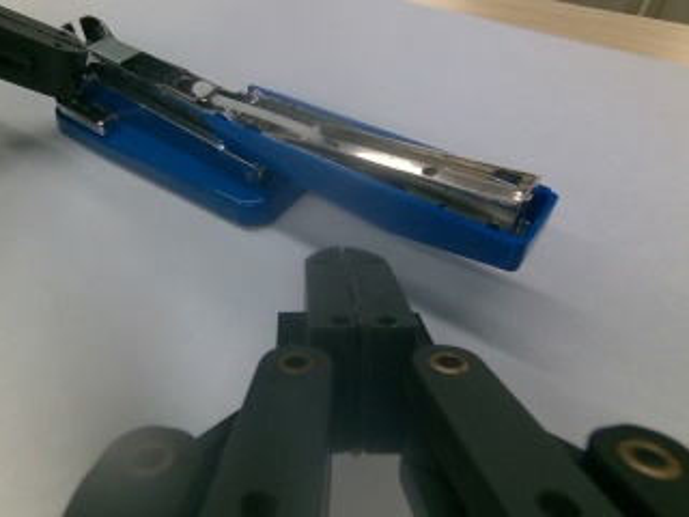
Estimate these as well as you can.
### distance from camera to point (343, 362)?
0.076 meters

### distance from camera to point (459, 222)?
0.126 meters

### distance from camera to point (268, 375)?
0.065 meters

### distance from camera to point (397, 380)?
0.077 meters

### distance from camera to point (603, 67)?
0.239 meters

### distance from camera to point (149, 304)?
0.147 meters

